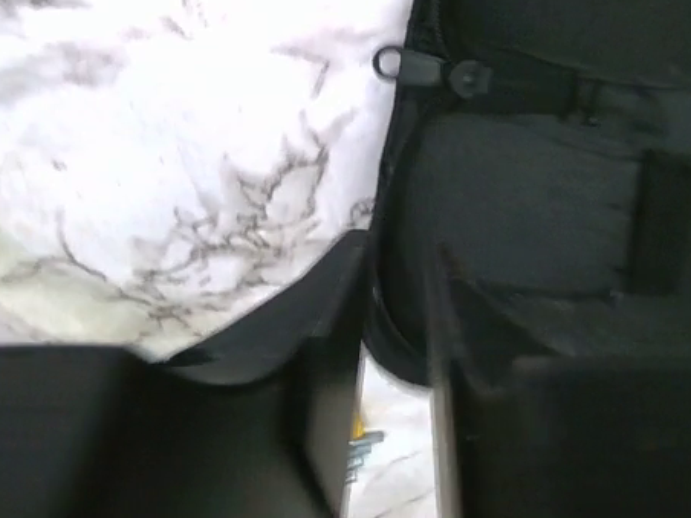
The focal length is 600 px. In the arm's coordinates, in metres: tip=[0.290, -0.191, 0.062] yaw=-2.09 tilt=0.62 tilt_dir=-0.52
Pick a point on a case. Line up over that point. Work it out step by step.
Case: pixel (644, 164)
Spot straight below the gripper: (398, 204)
Offset right in the image ≈ 0.076 m
Offset up in the image ≈ 0.012 m
Image right, in the arm's axes = (cos(yaw), sin(yaw)) = (cos(-2.09), sin(-2.09)) = (-0.496, -0.868)
Image up, in the arm's axes = (-sin(yaw), cos(yaw)) = (0.868, -0.496)
Move = offset right * image right + offset up * image up = 0.076 * (-0.496, -0.868) + 0.012 * (0.868, -0.496) = (-0.027, -0.072) m
New position = tip + move = (0.290, -0.191) + (-0.027, -0.072) = (0.263, -0.263) m
Distance to move = sqrt((-0.027)^2 + (-0.072)^2) = 0.077 m
Lined up before moving (within 0.02 m)? 0.077 >= 0.02, so no
